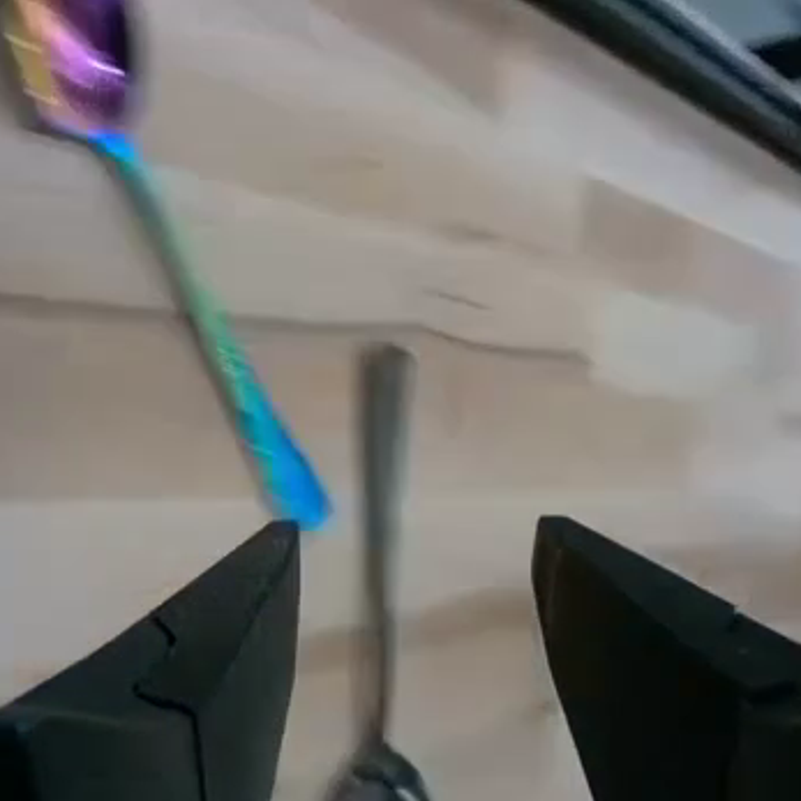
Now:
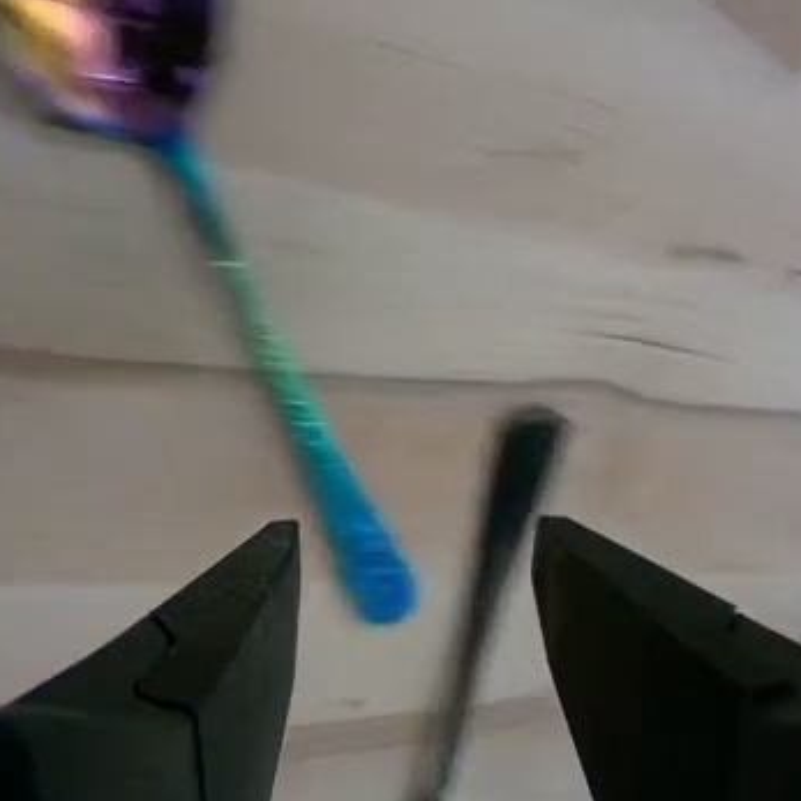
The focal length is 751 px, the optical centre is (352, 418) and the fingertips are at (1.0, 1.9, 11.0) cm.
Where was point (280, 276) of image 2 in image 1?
[202, 244]
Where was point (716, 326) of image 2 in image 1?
[492, 287]
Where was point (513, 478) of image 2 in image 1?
[379, 403]
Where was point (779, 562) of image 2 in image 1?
[586, 475]
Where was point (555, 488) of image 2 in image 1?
[410, 410]
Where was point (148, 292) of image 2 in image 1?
[106, 252]
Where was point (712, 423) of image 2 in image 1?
[507, 359]
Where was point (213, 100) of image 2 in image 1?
[140, 119]
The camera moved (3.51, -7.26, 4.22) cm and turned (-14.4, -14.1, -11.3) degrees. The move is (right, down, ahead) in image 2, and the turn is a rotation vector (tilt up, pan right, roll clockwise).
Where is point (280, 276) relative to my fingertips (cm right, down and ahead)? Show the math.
In image 1: (202, 244)
Lens distortion: small
With the camera's turn undone = (202, 244) rotated by (14.4, 14.1, 11.3) degrees = (443, 22)
Disparity in y = 22 - 276 = -254 px
Pixels from centre = 22 - 418 = -396 px
Depth = (focal length * move down - pixels from centre * move ahead) / disparity = (751 * (-7.26) - (-396) * 4.22) / (-254) = (-5452.26 - (-1671.12)) / (-254) = -3781.14 / (-254) = 14.9 cm
Right of the camera = (x - centre x) * depth / focal length = (280 - 352) * 14.9 / 751 = -1.4 cm
Down from the camera = (y - centre y) * depth / focal length = (276 - 418) * 14.9 / 751 = -2.8 cm
Offset = (right, down, depth) - fingertips = (-1.4, -2.8, 14.9) - (1.0, 1.9, 11.0) = (-2.4, -4.7, 3.9) cm
Would the fingertips close on that exact spot? no
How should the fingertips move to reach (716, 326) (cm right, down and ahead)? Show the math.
In image 1: (492, 287)
Lens distortion: small
With the camera's turn undone = (492, 287) rotated by (14.4, 14.1, 11.3) degrees = (766, 114)
Disparity in y = 114 - 326 = -212 px
Pixels from centre = 114 - 418 = -304 px
Depth = (focal length * move down - pixels from centre * move ahead) / disparity = (751 * (-7.26) - (-304) * 4.22) / (-212) = (-5452.26 - (-1282.88)) / (-212) = -4169.38 / (-212) = 19.7 cm
Right of the camera = (x - centre x) * depth / focal length = (716 - 352) * 19.7 / 751 = 9.5 cm
Down from the camera = (y - centre y) * depth / focal length = (326 - 418) * 19.7 / 751 = -2.4 cm
Offset = (right, down, depth) - fingertips = (9.5, -2.4, 19.7) - (1.0, 1.9, 11.0) = (8.5, -4.3, 8.7) cm
Would the fingertips close on that exact spot? no
